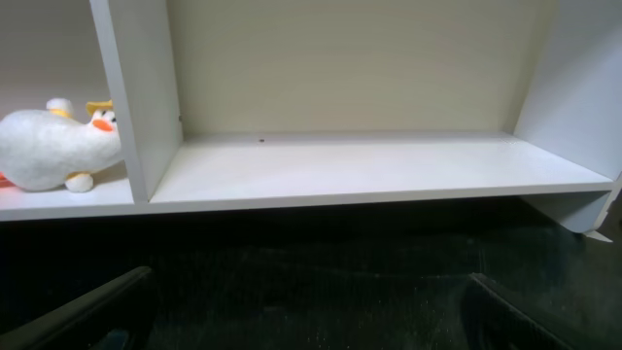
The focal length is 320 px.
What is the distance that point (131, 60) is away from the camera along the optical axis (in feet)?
0.884

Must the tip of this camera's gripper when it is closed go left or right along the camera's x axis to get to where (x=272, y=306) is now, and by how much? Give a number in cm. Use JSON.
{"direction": "left", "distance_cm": 3.5}

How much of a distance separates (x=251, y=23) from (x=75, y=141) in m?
0.254

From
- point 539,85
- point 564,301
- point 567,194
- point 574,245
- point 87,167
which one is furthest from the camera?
point 539,85

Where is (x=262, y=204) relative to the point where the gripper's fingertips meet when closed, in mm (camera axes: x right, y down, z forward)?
(-46, -4, 216)

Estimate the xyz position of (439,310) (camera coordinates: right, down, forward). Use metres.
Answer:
(0.126, 0.128, 0.306)

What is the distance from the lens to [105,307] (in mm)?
72

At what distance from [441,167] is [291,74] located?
0.242 m

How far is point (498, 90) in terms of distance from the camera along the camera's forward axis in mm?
517

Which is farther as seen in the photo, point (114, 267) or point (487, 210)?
point (487, 210)

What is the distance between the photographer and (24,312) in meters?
0.288

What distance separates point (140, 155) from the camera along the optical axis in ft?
0.916

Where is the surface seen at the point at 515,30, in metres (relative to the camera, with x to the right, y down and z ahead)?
(0.309, -0.221, 0.473)

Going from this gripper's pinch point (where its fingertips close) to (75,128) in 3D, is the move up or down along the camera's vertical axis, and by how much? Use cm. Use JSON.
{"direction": "up", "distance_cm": 7.6}

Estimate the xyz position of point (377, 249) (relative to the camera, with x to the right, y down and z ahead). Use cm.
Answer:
(8.2, 8.6, 38.4)

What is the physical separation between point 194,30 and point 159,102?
0.417 feet

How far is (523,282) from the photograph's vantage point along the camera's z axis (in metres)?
0.344

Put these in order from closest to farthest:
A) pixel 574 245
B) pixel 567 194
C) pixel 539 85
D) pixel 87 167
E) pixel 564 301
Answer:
pixel 87 167
pixel 564 301
pixel 574 245
pixel 567 194
pixel 539 85

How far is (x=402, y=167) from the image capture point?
390 millimetres

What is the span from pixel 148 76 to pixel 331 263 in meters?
0.273

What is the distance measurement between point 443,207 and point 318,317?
0.278m

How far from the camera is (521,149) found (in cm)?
47.9

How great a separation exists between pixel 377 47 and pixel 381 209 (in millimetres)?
234

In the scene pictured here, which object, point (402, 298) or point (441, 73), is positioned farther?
point (441, 73)

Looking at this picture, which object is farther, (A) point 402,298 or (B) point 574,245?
(B) point 574,245

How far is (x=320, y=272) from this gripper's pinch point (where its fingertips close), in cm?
25.7

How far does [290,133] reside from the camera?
0.491 metres
